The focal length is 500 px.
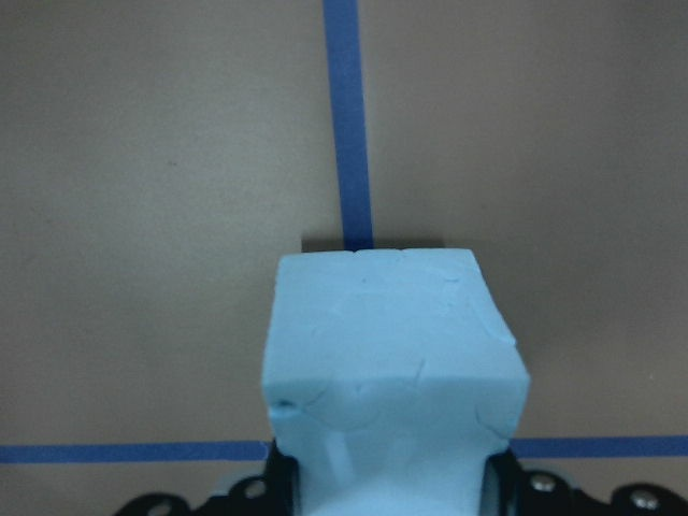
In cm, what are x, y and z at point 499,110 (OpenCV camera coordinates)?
(4.7, -4.5, 15.4)

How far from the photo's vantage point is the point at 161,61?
0.157 metres

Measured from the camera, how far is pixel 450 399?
0.394 feet

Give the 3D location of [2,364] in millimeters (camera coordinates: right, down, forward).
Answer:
(-140, 44, 203)

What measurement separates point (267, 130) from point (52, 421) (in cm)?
15.7

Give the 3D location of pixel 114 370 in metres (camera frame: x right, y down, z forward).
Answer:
(-0.092, 0.045, 0.199)

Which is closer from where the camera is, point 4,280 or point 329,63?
point 329,63

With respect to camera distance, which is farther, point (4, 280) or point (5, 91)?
point (4, 280)

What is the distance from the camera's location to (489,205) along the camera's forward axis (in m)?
0.164

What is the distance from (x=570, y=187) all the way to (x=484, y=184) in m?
0.027

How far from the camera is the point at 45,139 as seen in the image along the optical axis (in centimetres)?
16.8

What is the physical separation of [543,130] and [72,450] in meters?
0.226

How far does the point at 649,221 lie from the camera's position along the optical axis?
16.2 centimetres

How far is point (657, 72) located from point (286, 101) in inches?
4.38

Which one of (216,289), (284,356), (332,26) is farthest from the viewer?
(216,289)

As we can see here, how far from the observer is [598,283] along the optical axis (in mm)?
171

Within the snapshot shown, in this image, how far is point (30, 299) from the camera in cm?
19.1

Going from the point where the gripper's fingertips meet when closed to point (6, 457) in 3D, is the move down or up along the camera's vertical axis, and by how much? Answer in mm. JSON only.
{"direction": "down", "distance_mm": 31}

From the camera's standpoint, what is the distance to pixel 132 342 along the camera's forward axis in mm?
194

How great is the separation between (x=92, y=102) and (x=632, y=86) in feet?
0.553

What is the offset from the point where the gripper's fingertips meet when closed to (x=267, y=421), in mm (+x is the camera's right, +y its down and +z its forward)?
(-44, 9, 42)

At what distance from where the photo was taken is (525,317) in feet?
0.583

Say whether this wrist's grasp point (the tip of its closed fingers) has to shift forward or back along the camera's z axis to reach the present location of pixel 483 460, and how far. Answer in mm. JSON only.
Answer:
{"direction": "back", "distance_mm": 33}

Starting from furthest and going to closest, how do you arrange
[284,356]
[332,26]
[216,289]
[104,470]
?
[104,470] > [216,289] > [332,26] > [284,356]

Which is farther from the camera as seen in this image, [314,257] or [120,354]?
[120,354]

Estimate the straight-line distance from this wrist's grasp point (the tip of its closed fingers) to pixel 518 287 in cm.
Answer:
6.9

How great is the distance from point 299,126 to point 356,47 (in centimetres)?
2.9
